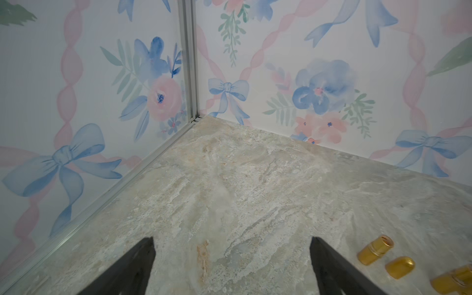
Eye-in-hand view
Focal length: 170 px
* **fingertip plane to the gold tube at (x=377, y=248):** 89 mm
* **TCP approach offset of the gold cap at (x=400, y=266):** 80 mm
* **the gold tube at (x=377, y=248) above/below tool axis (wrist cam):** Down 138 mm
* **Image-frame vertical shift to point the jaws at the gold cap at (x=400, y=266):** Down
* **lateral correction for the gold cap at (x=400, y=266):** Right 245 mm
* **required lateral move for the gold tube at (x=377, y=248):** Right
